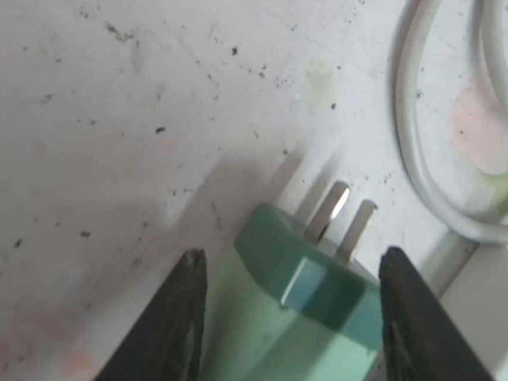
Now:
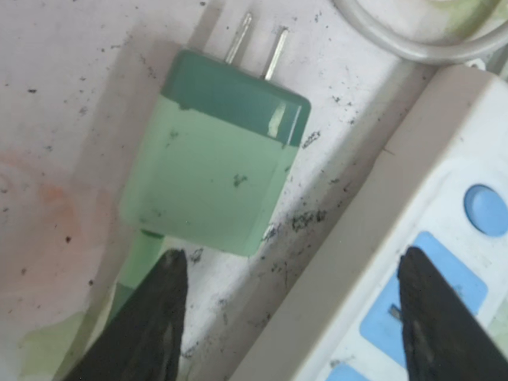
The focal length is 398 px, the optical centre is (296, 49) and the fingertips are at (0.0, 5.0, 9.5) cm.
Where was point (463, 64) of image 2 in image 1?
[506, 246]
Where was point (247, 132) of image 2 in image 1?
[332, 332]
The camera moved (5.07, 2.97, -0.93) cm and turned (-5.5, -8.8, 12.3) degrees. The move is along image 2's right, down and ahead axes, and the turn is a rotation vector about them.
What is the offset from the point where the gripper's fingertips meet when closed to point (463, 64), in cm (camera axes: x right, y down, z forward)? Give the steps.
In image 1: (506, 246)
Lens distortion: small
Corrected for the turn = (506, 246) rotated by (5.5, 8.8, -12.3) degrees = (618, 160)
Parallax in x = 618 − 463 = 155 px
Pixels from centre = 618 − 296 = 322 px
Depth = (focal length × move right − pixels from centre × move ahead) / parallax = (398 × 5.07 − 322 × (-0.93)) / 155 = (2017.86 − (-299.46)) / 155 = 2317.32 / 155 = 15.0 cm
Right of the camera = (x − centre x) × depth / focal length = (463 − 296) × 15.0 / 398 = 6.3 cm
Down from the camera = (y − centre y) × depth / focal length = (64 − 49) × 15.0 / 398 = 0.6 cm
From the fingertips = (right, down, depth) − fingertips = (6.3, 0.6, 15.0) − (0.0, 5.0, 9.5) = (6.3, -4.4, 5.5) cm
Between the fingers? no
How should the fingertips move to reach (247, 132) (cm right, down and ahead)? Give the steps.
In image 1: (332, 332)
Lens distortion: small
Corrected for the turn = (332, 332) rotated by (5.5, 8.8, -12.3) degrees = (445, 267)
Parallax in x = 445 − 247 = 198 px
Pixels from centre = 445 − 296 = 149 px
Depth = (focal length × move right − pixels from centre × move ahead) / parallax = (398 × 5.07 − 149 × (-0.93)) / 198 = (2017.86 − (-138.57)) / 198 = 2156.43 / 198 = 10.9 cm
Right of the camera ≈ -1.4 cm
Down from the camera ≈ 2.1 cm
From the fingertips = (right, down, depth) − fingertips = (-1.4, 2.1, 10.9) − (0.0, 5.0, 9.5) = (-1.4, -2.9, 1.4) cm
Between the fingers? no
